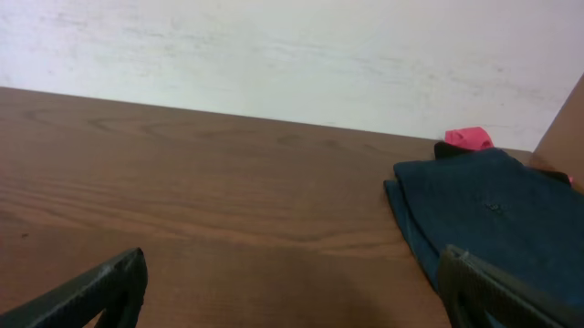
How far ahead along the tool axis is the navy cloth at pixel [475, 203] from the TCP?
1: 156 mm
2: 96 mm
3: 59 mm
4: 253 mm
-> 4
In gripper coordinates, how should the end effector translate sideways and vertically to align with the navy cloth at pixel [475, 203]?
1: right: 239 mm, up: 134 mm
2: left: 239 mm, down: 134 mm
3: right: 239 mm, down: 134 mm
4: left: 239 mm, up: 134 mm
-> 3
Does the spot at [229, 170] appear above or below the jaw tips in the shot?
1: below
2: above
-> 2
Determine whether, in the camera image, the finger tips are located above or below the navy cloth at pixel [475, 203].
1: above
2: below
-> 2
